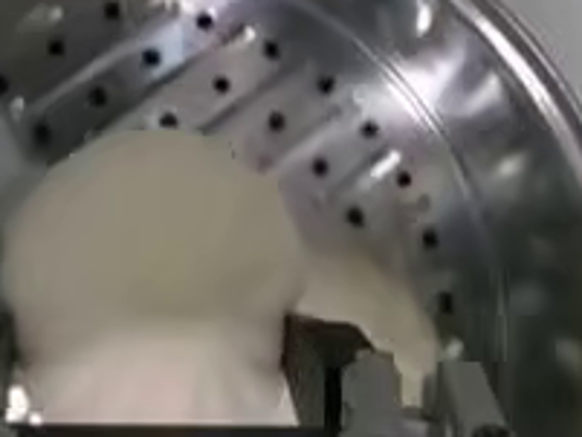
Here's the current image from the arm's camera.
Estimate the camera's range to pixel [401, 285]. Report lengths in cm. 36.0 centimetres
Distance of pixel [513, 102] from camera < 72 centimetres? yes
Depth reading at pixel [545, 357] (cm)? 34.3 centimetres
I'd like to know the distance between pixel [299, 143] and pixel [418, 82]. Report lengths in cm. 4.8 centimetres
